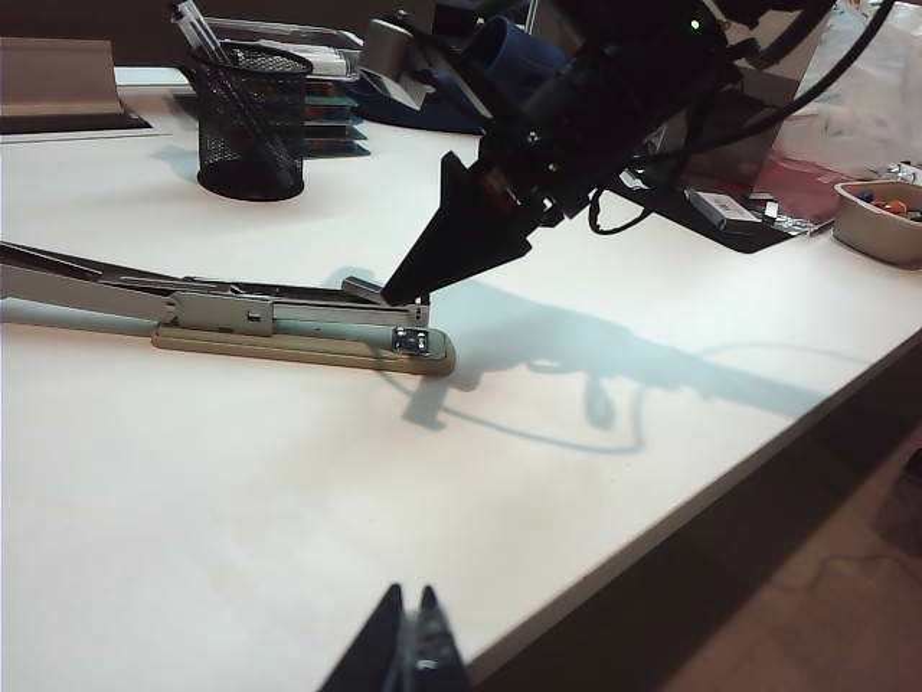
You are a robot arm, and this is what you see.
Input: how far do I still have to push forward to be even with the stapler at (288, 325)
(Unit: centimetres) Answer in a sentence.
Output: The forward distance from the fingertips along the gripper's axis to the stapler at (288, 325) is 25.7 centimetres.
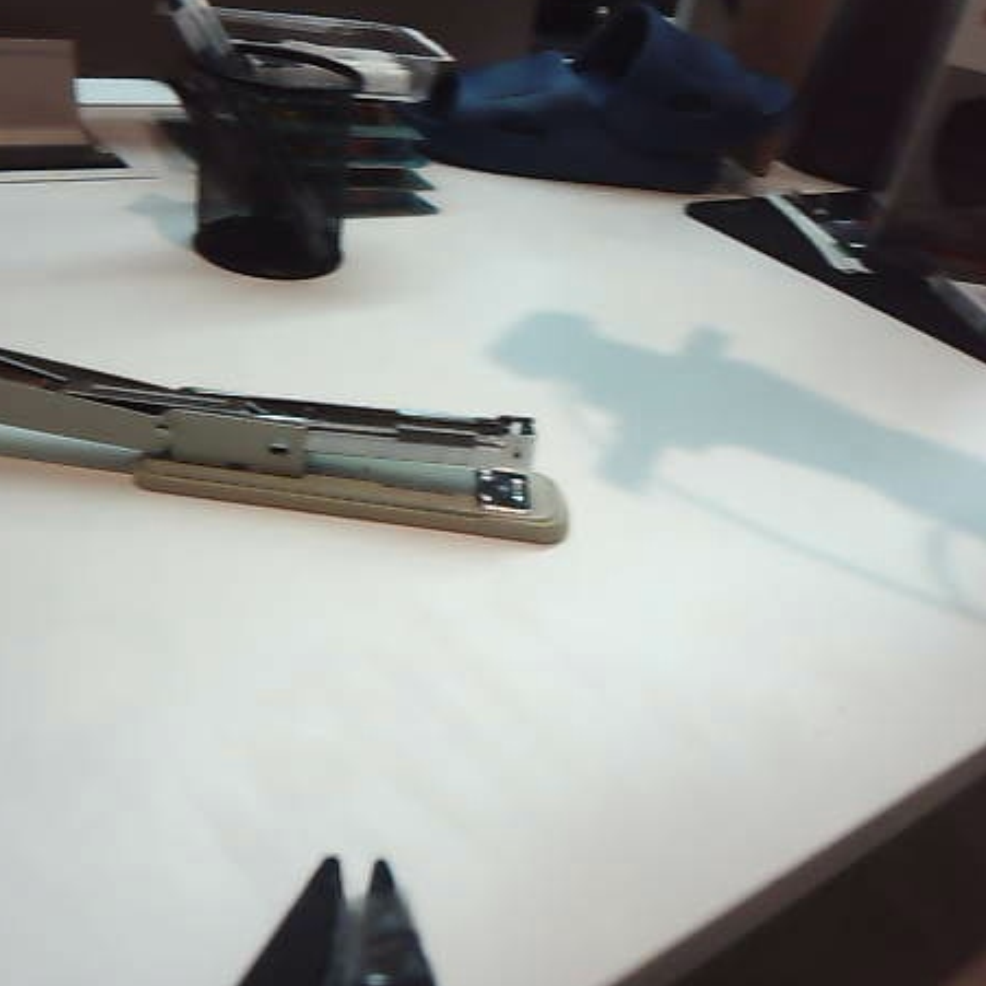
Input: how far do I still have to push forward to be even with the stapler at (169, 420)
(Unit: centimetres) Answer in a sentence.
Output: The forward distance from the fingertips along the gripper's axis to the stapler at (169, 420) is 25.9 centimetres.
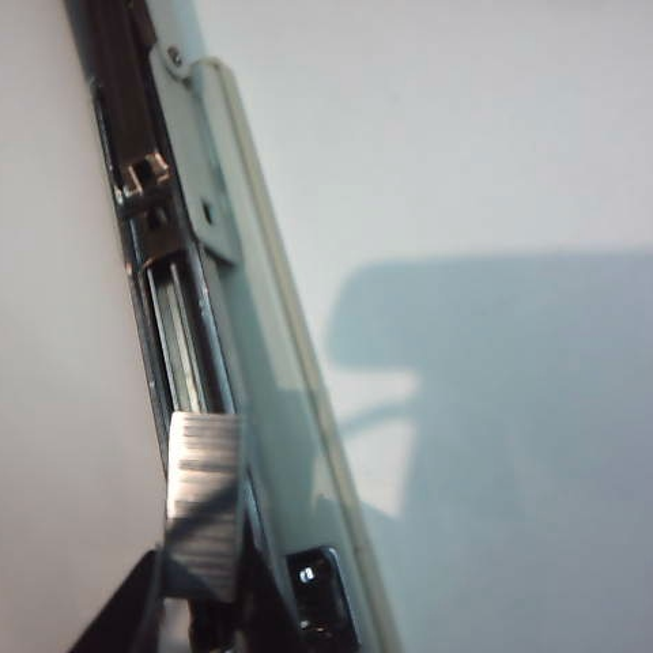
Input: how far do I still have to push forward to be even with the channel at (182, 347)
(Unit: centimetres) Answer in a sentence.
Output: The forward distance from the fingertips along the gripper's axis to the channel at (182, 347) is 4.3 centimetres.
